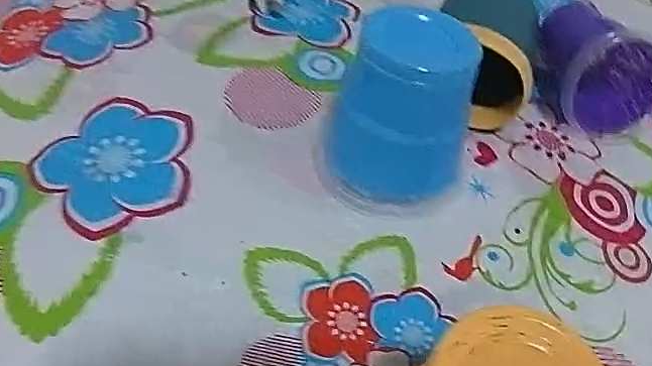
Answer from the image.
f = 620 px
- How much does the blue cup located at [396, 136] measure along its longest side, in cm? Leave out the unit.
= 9.2
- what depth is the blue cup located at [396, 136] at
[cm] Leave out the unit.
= 26.4
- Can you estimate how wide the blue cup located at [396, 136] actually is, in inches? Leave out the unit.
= 2.3
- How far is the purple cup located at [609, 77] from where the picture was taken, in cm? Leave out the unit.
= 37.0
